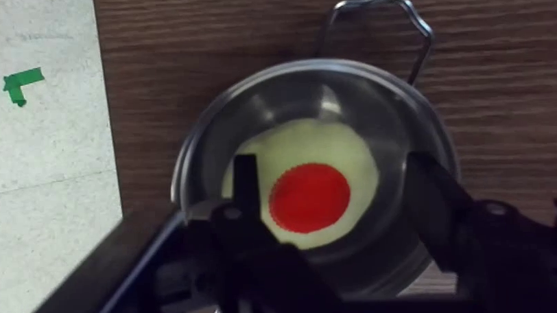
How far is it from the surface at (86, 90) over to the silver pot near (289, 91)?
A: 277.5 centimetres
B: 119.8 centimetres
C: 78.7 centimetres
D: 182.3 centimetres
C: 78.7 centimetres
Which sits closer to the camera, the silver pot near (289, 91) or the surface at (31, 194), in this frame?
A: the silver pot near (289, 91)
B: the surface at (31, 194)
A: the silver pot near (289, 91)
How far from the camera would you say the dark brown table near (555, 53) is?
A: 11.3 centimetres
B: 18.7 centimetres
B: 18.7 centimetres
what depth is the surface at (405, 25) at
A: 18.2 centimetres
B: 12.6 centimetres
A: 18.2 centimetres
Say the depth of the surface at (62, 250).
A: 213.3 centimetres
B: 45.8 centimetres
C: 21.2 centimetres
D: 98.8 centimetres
D: 98.8 centimetres
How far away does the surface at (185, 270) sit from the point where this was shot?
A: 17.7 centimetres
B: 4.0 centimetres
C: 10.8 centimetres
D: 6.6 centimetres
C: 10.8 centimetres
